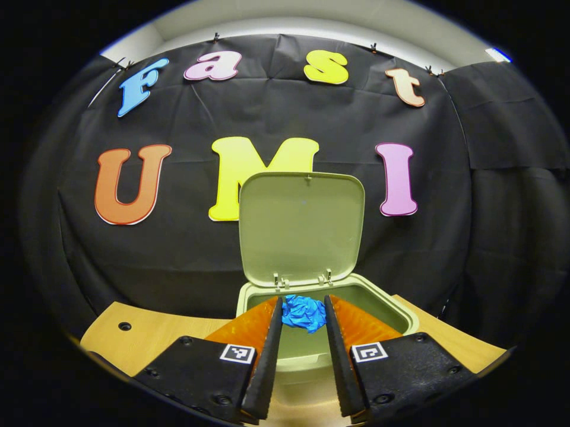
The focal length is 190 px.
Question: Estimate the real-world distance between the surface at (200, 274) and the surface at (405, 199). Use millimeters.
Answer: About 719 millimeters apart.

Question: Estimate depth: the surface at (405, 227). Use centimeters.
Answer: That's 60.6 centimeters.

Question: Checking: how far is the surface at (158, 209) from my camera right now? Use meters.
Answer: 0.461 meters or so.

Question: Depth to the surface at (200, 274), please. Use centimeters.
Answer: About 48.2 centimeters from the camera.

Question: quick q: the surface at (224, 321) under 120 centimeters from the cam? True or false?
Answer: true

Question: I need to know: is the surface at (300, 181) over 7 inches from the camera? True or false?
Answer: true

